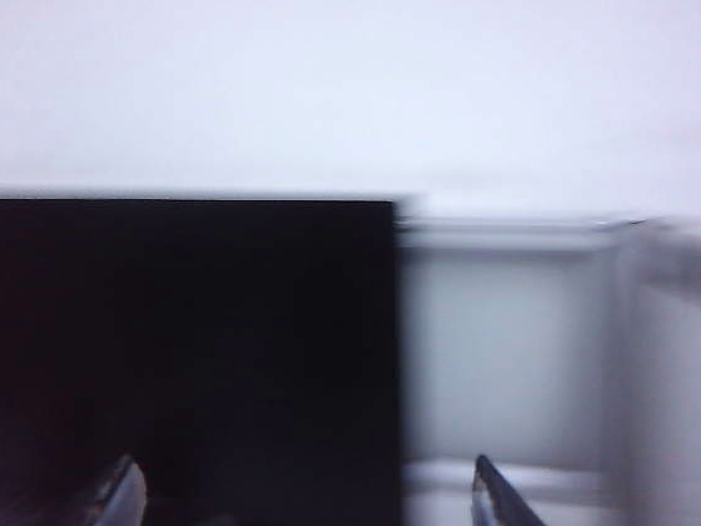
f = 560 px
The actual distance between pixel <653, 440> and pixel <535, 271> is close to 200 mm.
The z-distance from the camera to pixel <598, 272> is 608 mm.
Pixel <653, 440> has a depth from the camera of 546 mm.
